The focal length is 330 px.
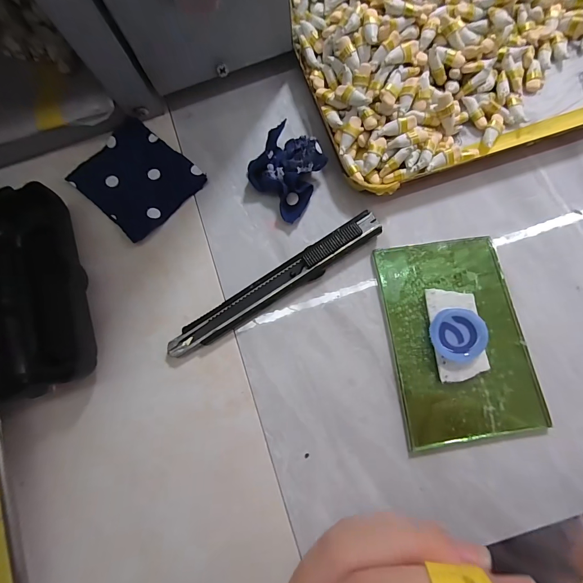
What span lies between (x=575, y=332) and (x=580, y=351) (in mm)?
10

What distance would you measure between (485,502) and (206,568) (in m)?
0.142

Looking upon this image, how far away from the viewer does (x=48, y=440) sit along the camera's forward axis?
0.584 ft

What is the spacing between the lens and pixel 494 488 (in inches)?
6.33

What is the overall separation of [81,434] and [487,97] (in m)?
0.300

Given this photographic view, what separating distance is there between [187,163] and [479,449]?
229 mm

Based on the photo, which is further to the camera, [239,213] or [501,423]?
[239,213]

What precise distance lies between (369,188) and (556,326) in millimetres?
123

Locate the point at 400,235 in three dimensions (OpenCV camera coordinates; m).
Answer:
(0.063, -0.032, 0.187)

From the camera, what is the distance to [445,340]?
16.8cm

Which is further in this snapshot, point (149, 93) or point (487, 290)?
point (149, 93)

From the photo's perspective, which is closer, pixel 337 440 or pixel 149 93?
pixel 337 440

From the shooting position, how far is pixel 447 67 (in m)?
0.188

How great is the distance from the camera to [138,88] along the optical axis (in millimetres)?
190

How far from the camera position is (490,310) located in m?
0.173

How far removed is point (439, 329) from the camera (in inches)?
6.67

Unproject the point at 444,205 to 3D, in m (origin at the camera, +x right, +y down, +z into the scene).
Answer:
(0.089, -0.050, 0.188)

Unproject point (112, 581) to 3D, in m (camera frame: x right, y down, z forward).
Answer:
(-0.092, 0.148, 0.167)

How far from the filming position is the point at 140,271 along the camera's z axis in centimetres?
19.2

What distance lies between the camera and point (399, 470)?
16.6cm

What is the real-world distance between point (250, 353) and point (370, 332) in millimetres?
68
